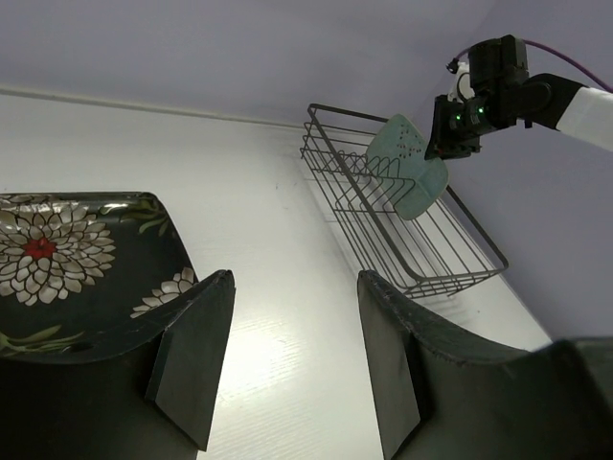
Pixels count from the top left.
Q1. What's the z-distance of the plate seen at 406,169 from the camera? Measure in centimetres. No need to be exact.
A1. 72 centimetres

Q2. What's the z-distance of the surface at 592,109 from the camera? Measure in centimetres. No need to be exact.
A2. 42 centimetres

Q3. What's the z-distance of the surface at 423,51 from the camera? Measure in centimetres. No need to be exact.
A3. 86 centimetres

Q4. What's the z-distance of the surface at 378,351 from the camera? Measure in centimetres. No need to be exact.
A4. 11 centimetres

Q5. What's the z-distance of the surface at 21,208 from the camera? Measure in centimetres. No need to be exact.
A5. 38 centimetres

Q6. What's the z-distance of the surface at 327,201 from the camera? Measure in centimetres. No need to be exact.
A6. 71 centimetres

